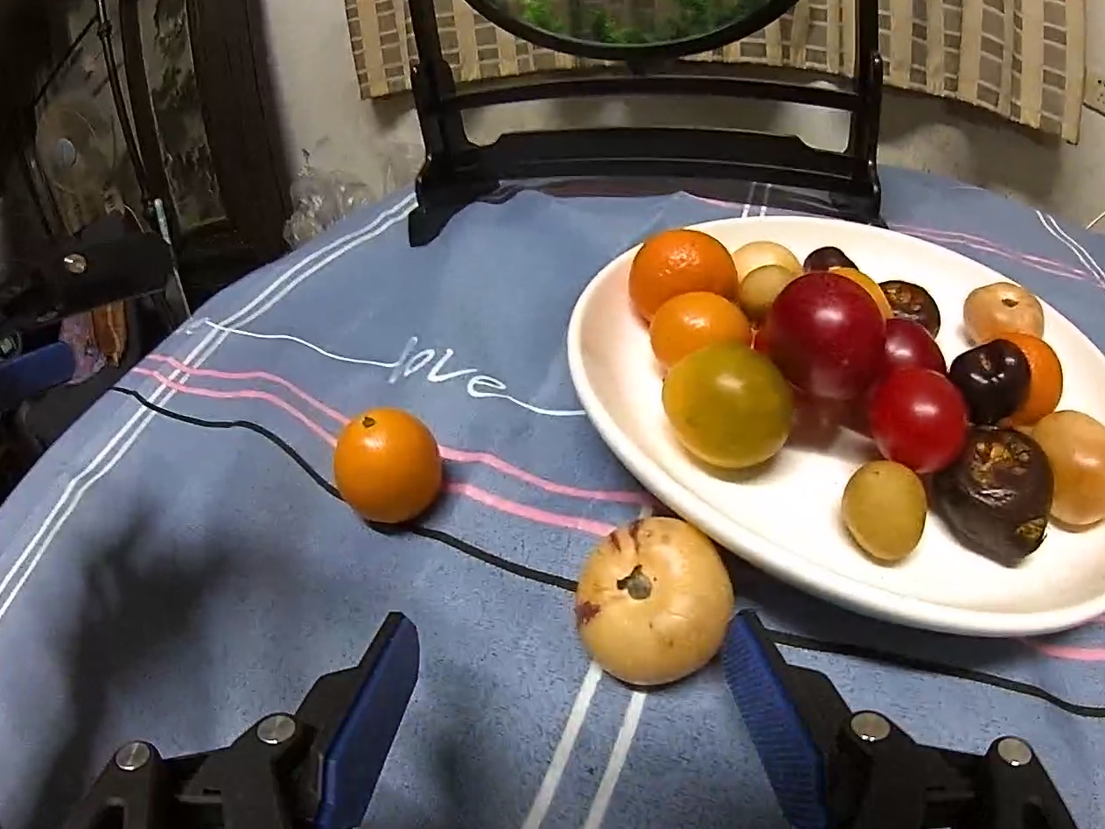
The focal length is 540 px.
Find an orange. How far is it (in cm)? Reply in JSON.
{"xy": [385, 457], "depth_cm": 16.1}
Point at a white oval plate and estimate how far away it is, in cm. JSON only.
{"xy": [779, 516], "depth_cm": 15.5}
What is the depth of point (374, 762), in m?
0.08
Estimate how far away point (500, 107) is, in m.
0.95
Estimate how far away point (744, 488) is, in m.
0.16
